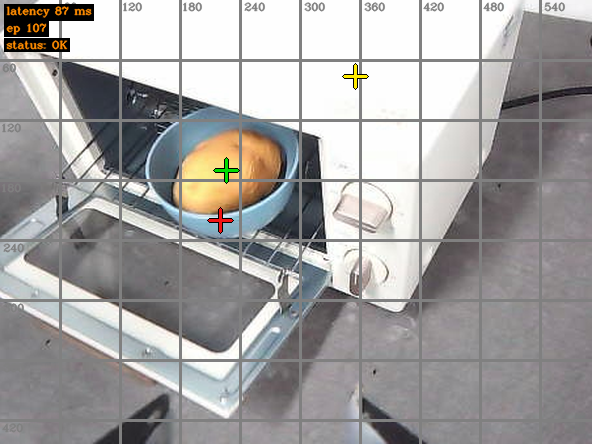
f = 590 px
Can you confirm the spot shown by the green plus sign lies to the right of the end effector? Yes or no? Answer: no
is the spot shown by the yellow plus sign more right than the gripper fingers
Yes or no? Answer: yes
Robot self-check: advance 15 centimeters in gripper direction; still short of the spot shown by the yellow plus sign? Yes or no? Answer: yes
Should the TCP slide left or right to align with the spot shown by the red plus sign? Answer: left
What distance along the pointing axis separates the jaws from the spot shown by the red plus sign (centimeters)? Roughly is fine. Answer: 30
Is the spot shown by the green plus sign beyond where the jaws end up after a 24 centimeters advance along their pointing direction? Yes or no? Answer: yes
